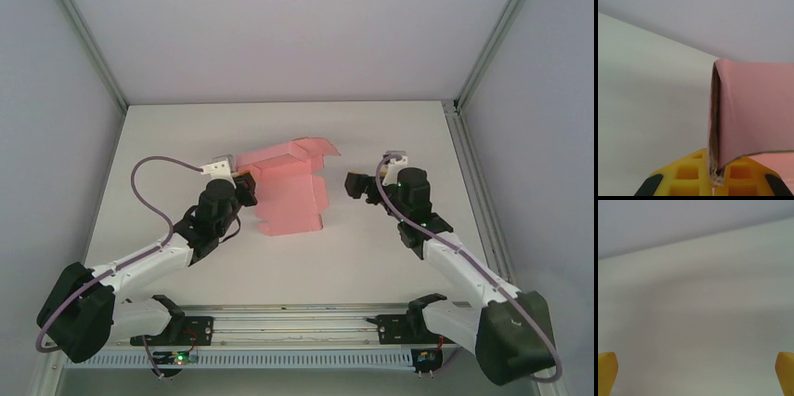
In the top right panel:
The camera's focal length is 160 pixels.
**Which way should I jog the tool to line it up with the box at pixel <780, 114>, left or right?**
Right

